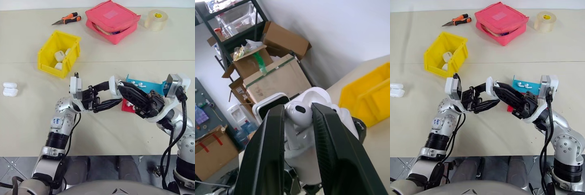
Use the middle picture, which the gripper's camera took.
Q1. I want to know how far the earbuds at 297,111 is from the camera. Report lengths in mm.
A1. 95 millimeters

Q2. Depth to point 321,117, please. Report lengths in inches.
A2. 3.1 inches

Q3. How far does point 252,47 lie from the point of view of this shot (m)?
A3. 1.162 meters

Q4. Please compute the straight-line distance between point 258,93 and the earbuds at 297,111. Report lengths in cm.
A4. 98.4 centimeters

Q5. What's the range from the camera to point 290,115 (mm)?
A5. 95 millimeters

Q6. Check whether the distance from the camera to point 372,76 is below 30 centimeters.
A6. no

